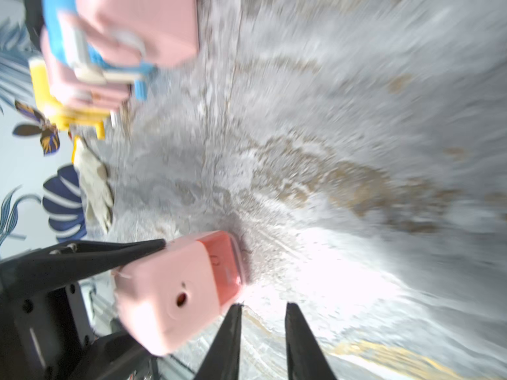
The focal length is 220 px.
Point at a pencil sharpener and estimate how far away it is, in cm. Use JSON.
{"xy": [168, 298], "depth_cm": 13.9}
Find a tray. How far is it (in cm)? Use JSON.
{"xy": [224, 263], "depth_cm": 17.8}
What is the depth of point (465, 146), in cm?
9.4
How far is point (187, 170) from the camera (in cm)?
23.3
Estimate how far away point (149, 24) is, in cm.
16.3
